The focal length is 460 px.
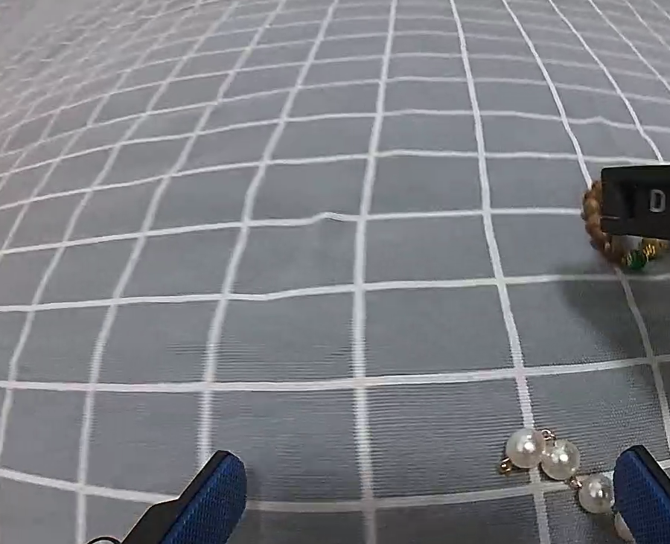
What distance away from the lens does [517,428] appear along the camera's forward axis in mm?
123

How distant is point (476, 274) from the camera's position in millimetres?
159

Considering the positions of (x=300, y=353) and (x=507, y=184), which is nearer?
(x=300, y=353)

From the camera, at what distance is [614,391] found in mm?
125

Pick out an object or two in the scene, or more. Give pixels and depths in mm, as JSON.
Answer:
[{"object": "bed", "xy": [358, 141], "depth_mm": 214}]

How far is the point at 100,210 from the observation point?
0.691 ft

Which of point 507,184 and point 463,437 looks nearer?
point 463,437

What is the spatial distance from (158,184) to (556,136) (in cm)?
19.9

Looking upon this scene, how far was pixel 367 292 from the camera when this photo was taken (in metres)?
0.159

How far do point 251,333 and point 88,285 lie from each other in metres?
0.087

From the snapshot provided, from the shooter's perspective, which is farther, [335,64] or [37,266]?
[335,64]

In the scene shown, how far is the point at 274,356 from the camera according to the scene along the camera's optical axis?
0.148m

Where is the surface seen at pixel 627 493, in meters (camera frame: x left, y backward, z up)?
(-0.070, -0.085, -0.053)

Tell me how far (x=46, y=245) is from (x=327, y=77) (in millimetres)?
182

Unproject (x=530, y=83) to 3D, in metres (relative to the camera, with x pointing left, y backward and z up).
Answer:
(-0.110, -0.241, 0.117)

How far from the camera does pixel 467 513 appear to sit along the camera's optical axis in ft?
0.367

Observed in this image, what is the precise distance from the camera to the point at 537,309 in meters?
0.146

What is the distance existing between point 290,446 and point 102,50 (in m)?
0.427
